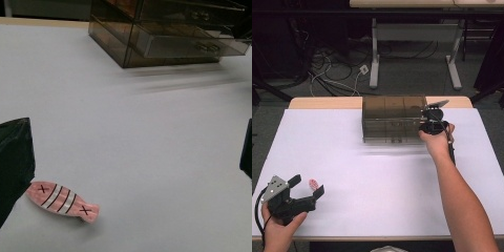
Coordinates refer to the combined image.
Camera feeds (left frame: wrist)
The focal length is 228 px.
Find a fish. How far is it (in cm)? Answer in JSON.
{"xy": [63, 199], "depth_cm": 15.7}
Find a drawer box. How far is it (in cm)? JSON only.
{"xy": [163, 31], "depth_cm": 33.8}
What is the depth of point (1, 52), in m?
0.302
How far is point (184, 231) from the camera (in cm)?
16.7
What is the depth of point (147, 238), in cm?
15.6
